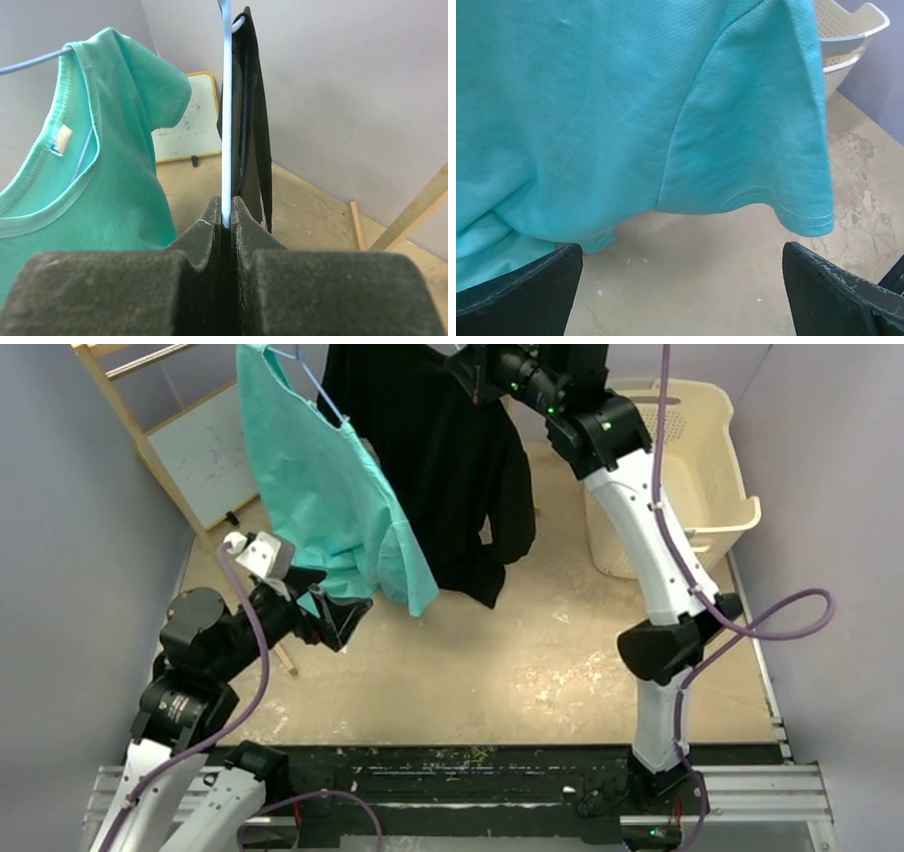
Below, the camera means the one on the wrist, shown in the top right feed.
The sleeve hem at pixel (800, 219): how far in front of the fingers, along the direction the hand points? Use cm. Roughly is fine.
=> 4
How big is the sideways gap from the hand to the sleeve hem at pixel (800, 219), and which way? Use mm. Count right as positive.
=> 67
